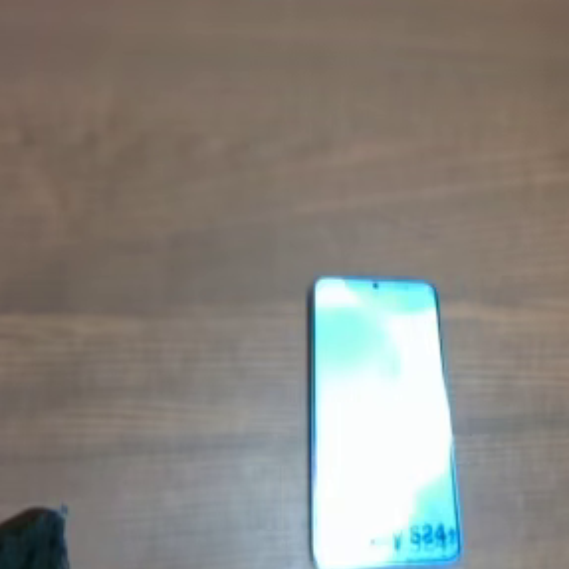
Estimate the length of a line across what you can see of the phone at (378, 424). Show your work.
True span ≈ 7.6 cm
Endpoints: (312, 425), (451, 423)
Span in the image = sqrt((451 - 312)^2 + (425 - 423)^2) = 139 px
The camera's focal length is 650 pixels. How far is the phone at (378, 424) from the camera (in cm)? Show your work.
Depth = focal length * true span / span in the image = 650 * 7.6 / 139 = 35.5 cm
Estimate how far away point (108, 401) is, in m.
0.326
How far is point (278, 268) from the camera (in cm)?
37.9
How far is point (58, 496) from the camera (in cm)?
30.3
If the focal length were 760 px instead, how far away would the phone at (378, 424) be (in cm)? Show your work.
Depth = focal length * true span / span in the image = 760 * 7.6 / 139 = 41.6 cm
